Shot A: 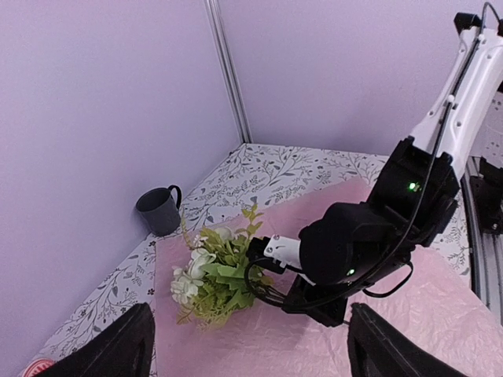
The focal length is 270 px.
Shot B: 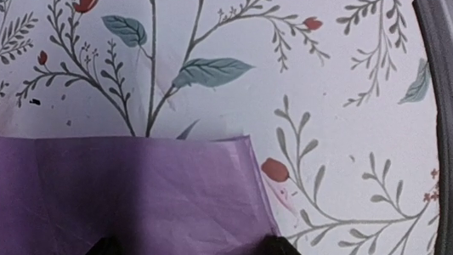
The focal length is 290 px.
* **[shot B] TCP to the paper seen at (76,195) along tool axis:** 15 millimetres
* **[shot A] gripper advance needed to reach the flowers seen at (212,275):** 203 millimetres
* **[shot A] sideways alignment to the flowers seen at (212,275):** left: 51 millimetres
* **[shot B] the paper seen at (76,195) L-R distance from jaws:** left: 45 millimetres
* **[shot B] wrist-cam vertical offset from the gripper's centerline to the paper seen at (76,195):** up: 12 millimetres
